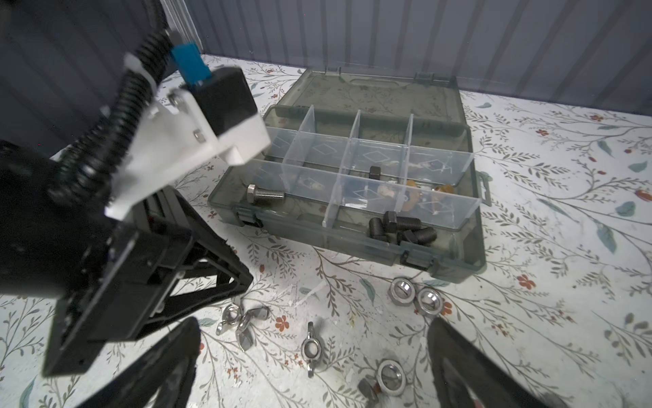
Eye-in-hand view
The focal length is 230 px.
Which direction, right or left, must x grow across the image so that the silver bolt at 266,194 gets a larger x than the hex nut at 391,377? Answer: left
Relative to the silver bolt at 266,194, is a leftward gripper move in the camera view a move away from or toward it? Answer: toward
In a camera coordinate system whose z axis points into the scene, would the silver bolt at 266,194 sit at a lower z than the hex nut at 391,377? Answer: no
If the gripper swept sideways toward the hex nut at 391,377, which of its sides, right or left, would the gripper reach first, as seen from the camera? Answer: left
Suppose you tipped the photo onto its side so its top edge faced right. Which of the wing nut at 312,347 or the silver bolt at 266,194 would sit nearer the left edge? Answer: the wing nut
